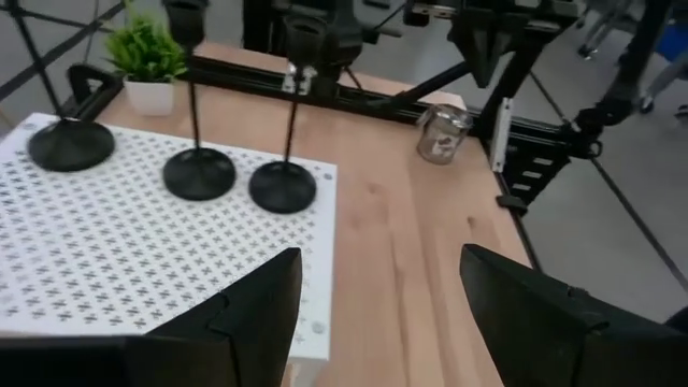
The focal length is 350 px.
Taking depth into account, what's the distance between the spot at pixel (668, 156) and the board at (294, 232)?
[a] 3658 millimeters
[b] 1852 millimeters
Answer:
[a] 3658 millimeters
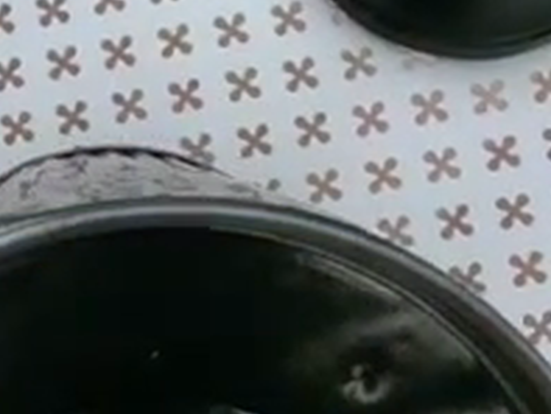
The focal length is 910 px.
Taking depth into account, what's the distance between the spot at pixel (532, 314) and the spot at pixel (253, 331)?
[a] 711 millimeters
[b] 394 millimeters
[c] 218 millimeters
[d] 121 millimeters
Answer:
[d] 121 millimeters
